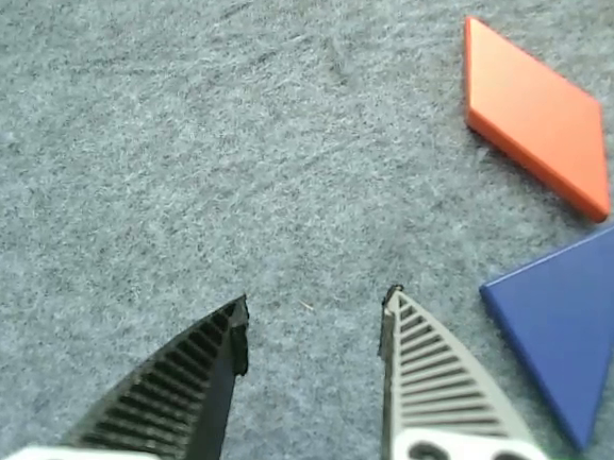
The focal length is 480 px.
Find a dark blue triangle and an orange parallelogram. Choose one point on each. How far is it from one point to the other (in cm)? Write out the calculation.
Dark blue triangle: at (563, 325), depth: about 12.6 cm
Orange parallelogram: at (534, 113), depth: about 14.0 cm
Gap across the image: about 5.9 cm
Depth gap = 14.0 - 12.6 = 1.4 cm
Distance = sqrt(gap across the image^2 + depth gap^2) = sqrt(5.9^2 + 1.4^2) = 6.1 cm
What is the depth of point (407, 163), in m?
0.16
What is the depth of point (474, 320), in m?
0.14
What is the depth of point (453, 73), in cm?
16.0
